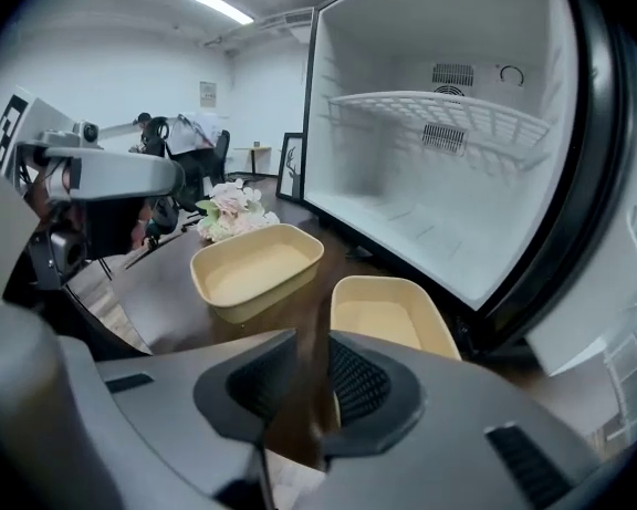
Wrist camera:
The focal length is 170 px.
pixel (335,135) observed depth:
32.0 cm
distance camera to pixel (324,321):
19.2 cm
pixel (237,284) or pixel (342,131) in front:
Pixel (237,284)
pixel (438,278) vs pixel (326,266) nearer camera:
Pixel (438,278)
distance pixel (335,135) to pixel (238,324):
39.6 cm
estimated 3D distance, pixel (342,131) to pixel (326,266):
30.2 cm
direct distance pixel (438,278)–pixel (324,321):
15.5 cm
